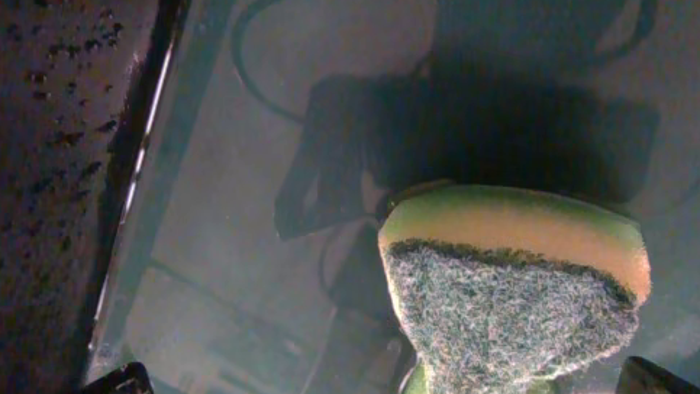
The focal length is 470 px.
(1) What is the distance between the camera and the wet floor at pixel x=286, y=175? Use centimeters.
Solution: 11.9 centimeters
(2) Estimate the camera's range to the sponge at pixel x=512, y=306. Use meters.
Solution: 0.089 meters
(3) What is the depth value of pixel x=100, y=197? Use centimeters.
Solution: 12.3 centimeters
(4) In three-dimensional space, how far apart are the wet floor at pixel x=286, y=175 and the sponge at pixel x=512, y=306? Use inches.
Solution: 2.4 inches
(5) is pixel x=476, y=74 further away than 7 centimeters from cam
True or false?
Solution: true
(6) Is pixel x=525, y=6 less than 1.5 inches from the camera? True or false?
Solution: false
